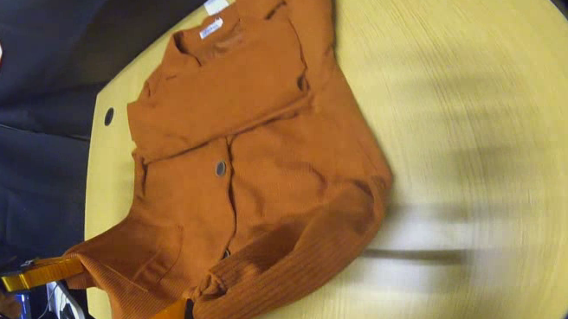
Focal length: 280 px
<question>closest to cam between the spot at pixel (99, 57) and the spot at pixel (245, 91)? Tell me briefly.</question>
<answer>The spot at pixel (245, 91), it seems.</answer>
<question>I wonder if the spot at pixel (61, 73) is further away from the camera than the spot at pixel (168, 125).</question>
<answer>Yes</answer>
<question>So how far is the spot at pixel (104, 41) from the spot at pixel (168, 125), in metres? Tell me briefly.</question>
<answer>Just about 0.305m.</answer>
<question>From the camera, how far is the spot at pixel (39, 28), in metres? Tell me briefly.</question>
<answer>About 0.325m from the camera.</answer>
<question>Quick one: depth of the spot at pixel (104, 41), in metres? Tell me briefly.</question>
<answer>0.467m or so.</answer>
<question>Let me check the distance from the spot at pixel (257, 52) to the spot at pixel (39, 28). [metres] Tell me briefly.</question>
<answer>Somewhere around 0.439m.</answer>
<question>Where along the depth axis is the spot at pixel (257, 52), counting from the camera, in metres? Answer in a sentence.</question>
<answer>It's roughly 0.359m from the lens.</answer>
